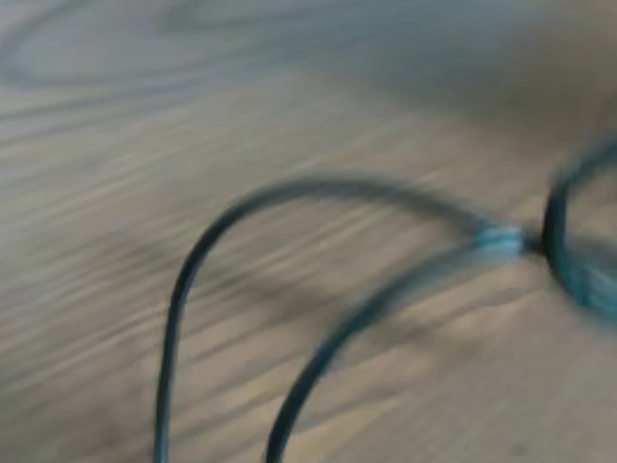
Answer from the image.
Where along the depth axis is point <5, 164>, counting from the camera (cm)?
34.4 centimetres
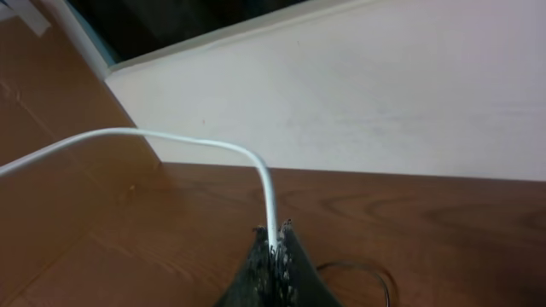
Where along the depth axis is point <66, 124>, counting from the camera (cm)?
81.7 centimetres
